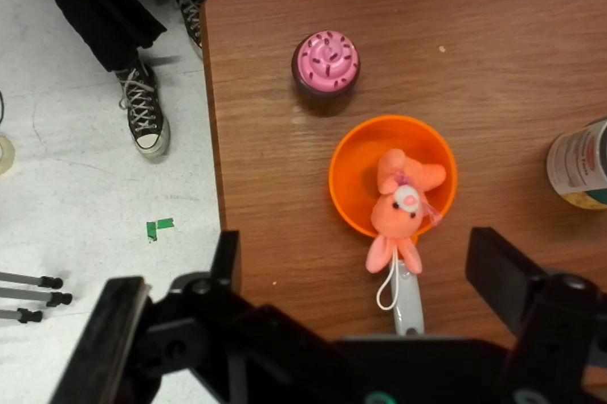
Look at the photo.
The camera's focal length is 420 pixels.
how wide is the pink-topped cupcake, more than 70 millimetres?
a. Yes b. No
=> b
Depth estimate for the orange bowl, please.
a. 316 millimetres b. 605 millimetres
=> a
